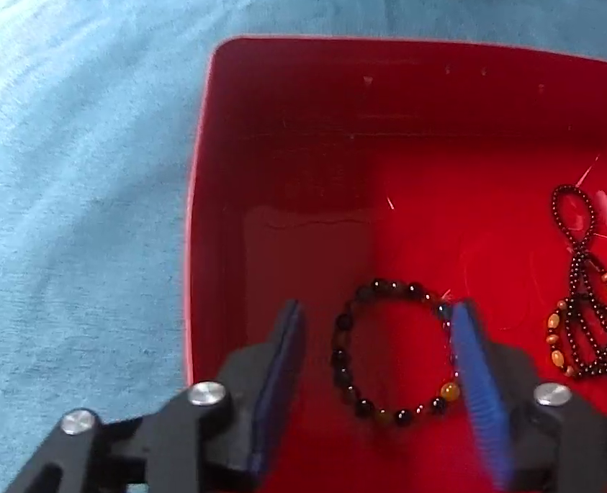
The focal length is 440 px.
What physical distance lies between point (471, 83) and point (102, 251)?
8.07 inches

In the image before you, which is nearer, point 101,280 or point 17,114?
point 101,280

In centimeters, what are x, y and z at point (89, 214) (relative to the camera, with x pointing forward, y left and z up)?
(21.1, 11.2, 1.4)

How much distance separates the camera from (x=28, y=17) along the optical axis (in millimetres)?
303

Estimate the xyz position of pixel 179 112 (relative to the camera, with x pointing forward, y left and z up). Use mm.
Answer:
(244, 74, 76)

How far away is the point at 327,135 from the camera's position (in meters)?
0.233

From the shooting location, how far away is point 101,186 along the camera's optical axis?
0.719 feet

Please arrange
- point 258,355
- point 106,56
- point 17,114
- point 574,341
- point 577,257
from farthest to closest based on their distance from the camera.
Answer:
point 106,56, point 17,114, point 577,257, point 574,341, point 258,355

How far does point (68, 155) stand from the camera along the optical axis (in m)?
0.229

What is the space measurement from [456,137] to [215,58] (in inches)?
5.63

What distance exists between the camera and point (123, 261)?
200 millimetres

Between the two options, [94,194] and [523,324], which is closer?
[523,324]

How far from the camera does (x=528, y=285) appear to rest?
0.658 ft

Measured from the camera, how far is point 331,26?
11.34 inches

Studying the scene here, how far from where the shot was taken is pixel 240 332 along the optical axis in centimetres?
18.7

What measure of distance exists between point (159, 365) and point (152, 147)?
118 mm

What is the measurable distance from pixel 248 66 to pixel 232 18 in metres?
0.135

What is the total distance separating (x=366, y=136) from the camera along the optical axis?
236 millimetres

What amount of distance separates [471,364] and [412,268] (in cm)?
11.5

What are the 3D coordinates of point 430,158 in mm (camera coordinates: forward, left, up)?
(235, -70, 49)

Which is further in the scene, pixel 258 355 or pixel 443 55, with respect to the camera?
pixel 443 55

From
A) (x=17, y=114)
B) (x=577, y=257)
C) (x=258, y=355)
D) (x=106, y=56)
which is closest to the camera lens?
(x=258, y=355)

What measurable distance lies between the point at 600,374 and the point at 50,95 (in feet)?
1.196
